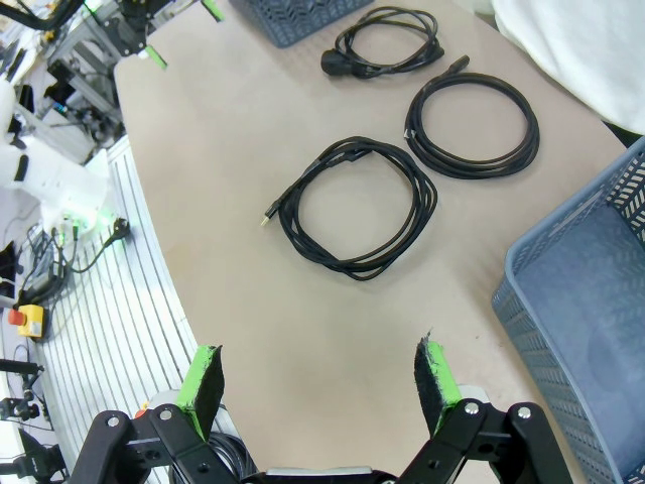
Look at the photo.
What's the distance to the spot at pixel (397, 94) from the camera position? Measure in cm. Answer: 45.1 cm
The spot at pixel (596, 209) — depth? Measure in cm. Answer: 32.7 cm
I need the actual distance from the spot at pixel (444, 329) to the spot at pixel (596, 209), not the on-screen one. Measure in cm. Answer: 22.4 cm
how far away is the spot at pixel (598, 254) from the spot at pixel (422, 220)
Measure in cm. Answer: 20.7 cm
